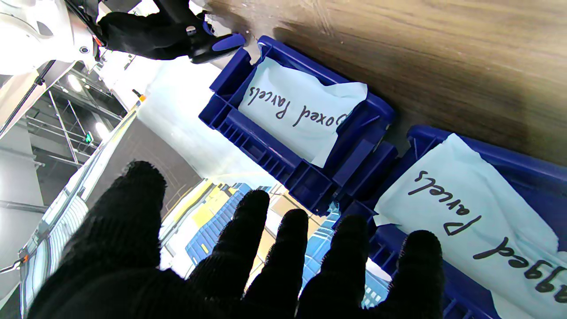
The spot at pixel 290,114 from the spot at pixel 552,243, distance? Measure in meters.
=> 0.239 m
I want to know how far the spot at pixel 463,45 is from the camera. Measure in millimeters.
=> 148 mm
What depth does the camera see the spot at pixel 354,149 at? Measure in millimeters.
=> 246 mm
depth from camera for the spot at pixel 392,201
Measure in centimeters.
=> 21.5 cm
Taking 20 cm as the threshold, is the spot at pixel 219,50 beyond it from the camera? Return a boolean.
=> True
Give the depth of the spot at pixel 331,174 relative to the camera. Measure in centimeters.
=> 25.0 cm
